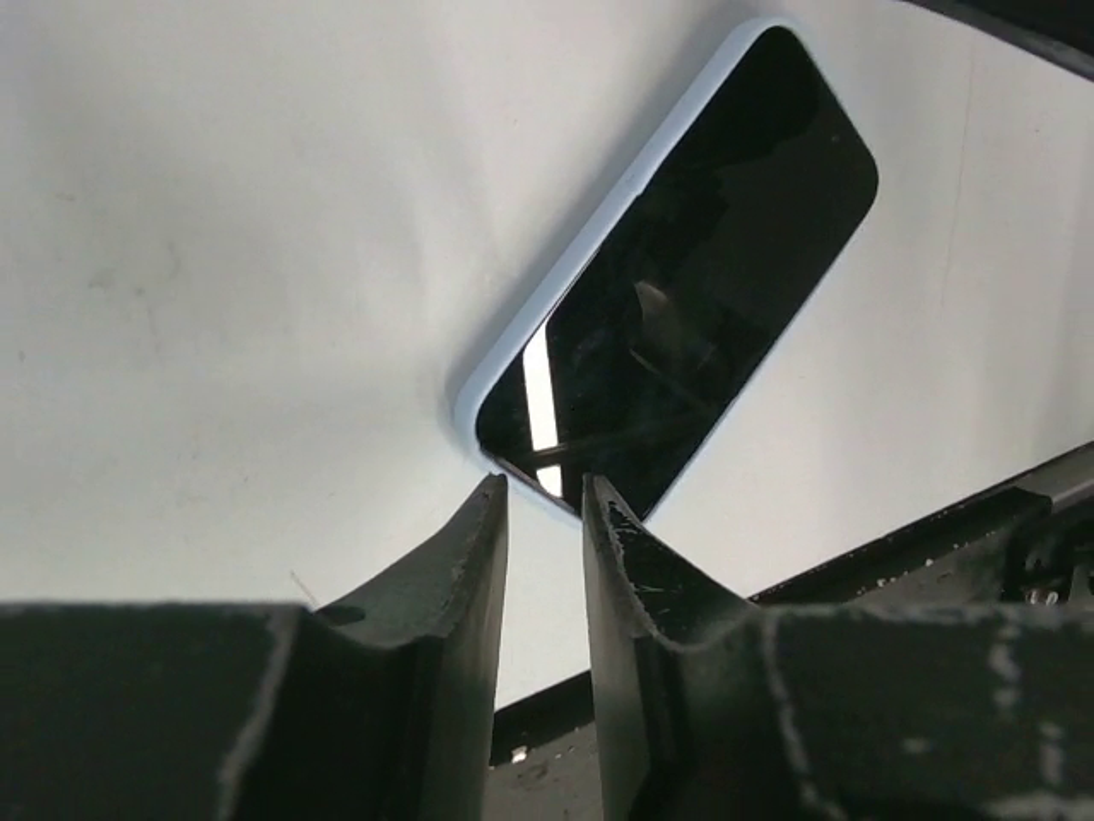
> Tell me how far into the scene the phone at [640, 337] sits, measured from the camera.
192 millimeters
